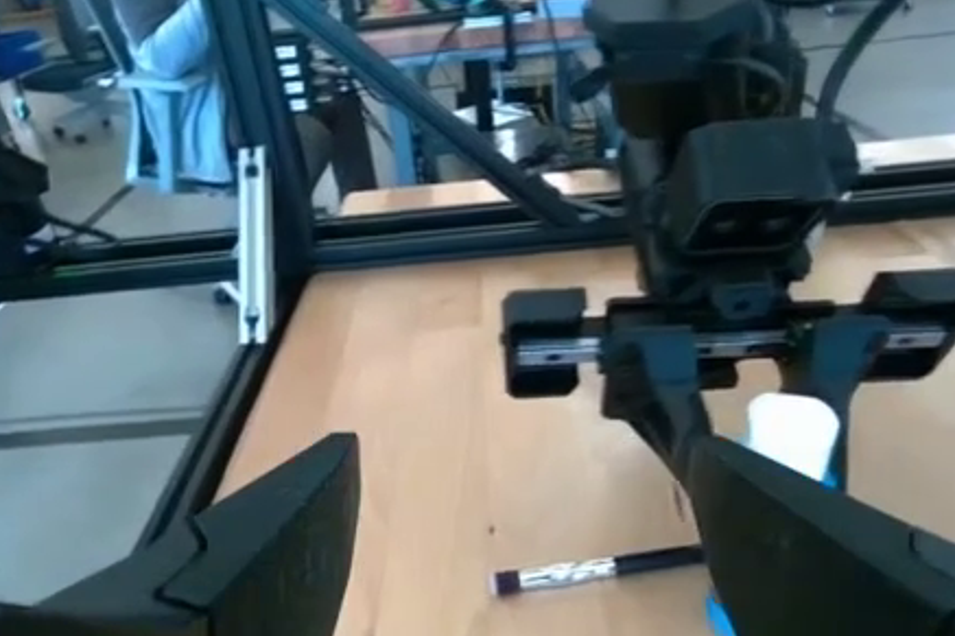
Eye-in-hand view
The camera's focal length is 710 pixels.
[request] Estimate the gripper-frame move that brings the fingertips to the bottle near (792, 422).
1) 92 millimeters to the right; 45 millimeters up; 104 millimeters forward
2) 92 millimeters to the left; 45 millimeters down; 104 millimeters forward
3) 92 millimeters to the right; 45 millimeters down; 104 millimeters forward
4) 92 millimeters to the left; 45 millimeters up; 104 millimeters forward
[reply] 3)
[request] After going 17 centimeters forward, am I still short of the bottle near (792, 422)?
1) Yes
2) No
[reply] 2)
